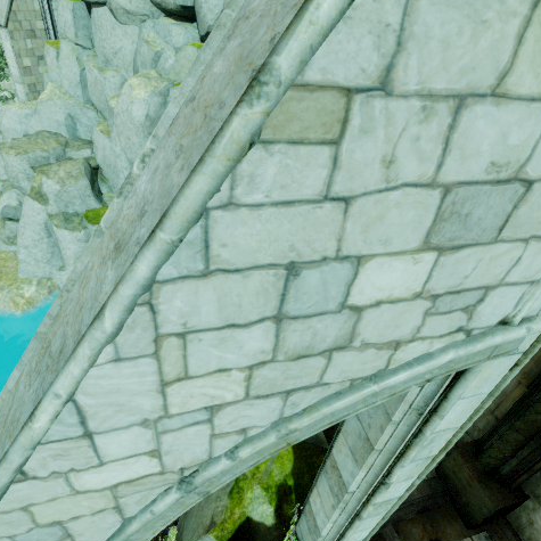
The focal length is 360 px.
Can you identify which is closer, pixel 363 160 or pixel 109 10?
pixel 363 160

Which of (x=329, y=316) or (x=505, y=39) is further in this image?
(x=329, y=316)

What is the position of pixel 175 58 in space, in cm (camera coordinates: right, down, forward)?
(-413, -923, 1560)

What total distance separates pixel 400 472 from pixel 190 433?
2.44 m

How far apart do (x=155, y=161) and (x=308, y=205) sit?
2.50ft

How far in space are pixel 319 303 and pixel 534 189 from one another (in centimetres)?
98

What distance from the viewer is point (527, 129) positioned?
129 cm

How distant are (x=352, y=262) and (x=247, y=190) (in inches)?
22.7

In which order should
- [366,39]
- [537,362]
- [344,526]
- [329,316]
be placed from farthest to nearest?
[537,362]
[344,526]
[329,316]
[366,39]

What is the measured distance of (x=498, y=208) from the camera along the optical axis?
152 centimetres

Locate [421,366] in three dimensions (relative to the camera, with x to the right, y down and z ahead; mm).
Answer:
(855, 541, 2099)

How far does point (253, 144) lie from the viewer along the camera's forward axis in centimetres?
103

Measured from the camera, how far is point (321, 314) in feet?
5.29

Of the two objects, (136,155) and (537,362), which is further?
(136,155)

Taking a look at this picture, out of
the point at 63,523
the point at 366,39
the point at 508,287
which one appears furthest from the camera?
the point at 63,523

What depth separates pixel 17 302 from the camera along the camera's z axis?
15.4 m

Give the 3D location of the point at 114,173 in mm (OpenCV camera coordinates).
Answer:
(-7213, -4471, 16543)

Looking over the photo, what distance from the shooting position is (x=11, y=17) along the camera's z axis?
17.4 metres

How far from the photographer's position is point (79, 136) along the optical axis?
19314 mm

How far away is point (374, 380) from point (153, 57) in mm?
17839

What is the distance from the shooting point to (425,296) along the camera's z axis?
1.76 meters

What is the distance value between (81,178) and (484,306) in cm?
1671

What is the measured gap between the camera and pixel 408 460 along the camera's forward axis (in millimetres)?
3310
